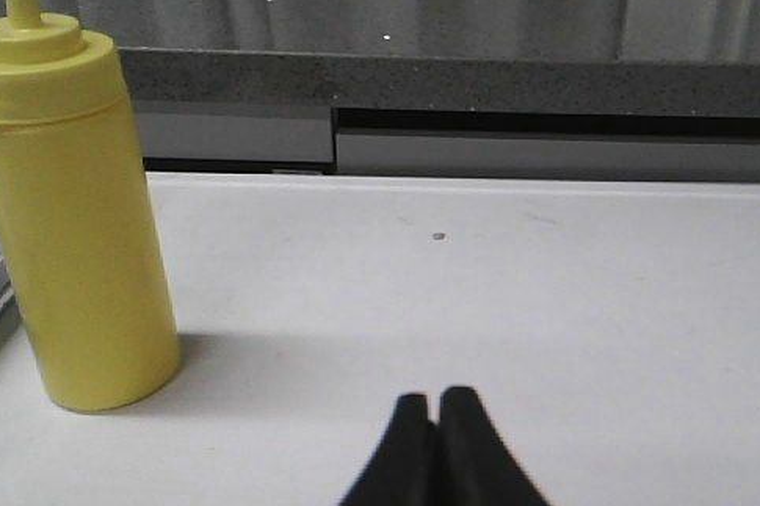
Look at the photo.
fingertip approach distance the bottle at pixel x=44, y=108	18.8 cm
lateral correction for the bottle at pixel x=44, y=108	left
